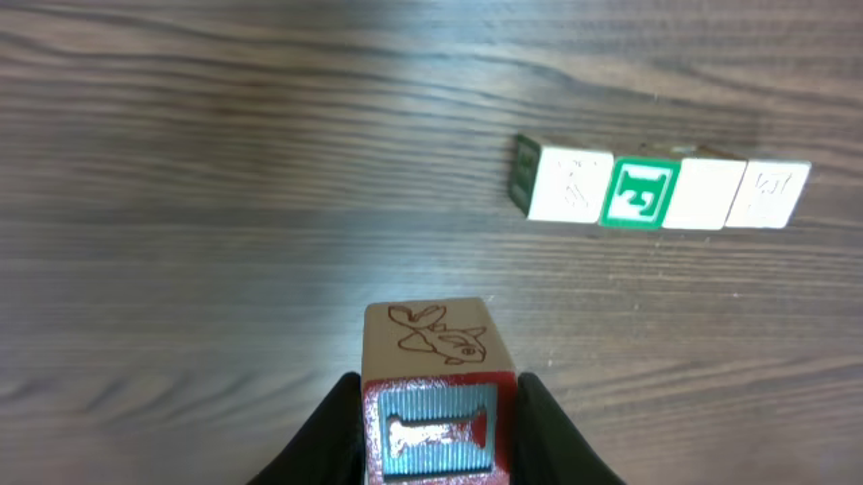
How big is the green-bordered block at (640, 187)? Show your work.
Physical span ≈ 2.9 cm
Opposite edges: (631, 228), (648, 158)
Span in pixels = √((648 − 631)² + (228 − 158)²) = 72 px
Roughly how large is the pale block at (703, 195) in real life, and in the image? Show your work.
Physical span ≈ 3.0 cm
Opposite edges: (694, 227), (715, 159)
Span in pixels = √((715 − 694)² + (227 − 159)²) = 71 px
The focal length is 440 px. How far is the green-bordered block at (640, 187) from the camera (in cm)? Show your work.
Depth = focal length × physical span ÷ span in pixels = 440 × 2.9 ÷ 72 = 17.7 cm
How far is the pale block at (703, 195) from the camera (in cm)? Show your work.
Depth = focal length × physical span ÷ span in pixels = 440 × 3.0 ÷ 71 = 18.6 cm
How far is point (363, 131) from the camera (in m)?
0.183
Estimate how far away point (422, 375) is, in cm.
8.2
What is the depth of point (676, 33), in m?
0.183
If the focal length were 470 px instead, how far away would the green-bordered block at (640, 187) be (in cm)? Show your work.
Depth = focal length × physical span ÷ span in pixels = 470 × 2.9 ÷ 72 = 18.9 cm
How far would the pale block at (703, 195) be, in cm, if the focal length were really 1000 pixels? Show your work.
Depth = focal length × physical span ÷ span in pixels = 1000 × 3.0 ÷ 71 = 42.3 cm
